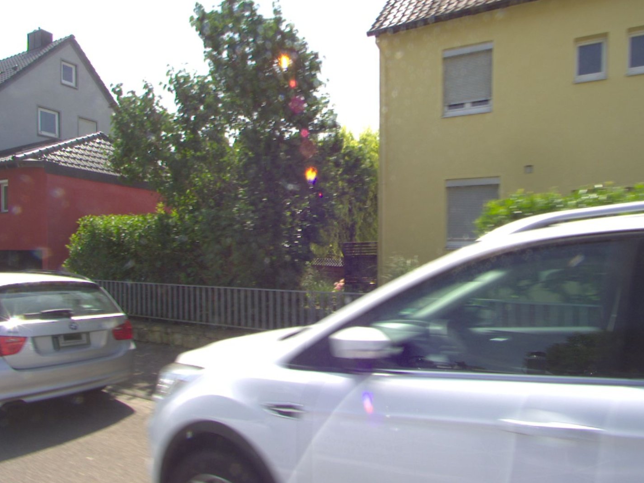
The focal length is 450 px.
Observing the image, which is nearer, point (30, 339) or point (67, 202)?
point (30, 339)

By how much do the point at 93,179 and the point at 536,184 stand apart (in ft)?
49.8

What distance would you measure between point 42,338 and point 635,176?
365 inches

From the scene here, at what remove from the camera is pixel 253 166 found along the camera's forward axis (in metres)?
7.30

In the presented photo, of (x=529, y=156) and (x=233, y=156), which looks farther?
(x=233, y=156)

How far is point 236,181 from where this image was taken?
954 centimetres

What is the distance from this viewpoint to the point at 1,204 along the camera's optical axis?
17.1 m

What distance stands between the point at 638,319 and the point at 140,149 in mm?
7899

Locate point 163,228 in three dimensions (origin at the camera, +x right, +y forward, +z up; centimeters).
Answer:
(-289, 825, 23)

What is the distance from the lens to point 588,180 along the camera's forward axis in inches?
327

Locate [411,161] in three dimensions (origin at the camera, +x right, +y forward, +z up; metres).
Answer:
(2.01, 9.94, 1.70)

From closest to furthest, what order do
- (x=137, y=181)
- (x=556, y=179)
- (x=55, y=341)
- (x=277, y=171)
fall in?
(x=55, y=341) < (x=277, y=171) < (x=137, y=181) < (x=556, y=179)

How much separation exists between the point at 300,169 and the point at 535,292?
570cm

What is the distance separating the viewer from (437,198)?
9687mm

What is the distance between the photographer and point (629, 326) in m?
2.36

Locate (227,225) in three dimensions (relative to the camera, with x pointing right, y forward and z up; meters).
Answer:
(-1.52, 7.28, 0.24)

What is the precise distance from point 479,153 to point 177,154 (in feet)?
19.5

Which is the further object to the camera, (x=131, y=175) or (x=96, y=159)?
(x=96, y=159)

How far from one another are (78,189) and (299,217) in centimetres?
1142

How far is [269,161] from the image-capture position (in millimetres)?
7042

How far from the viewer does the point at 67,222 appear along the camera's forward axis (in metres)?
16.0

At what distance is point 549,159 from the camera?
866cm

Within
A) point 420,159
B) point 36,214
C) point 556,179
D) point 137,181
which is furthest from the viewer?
point 36,214
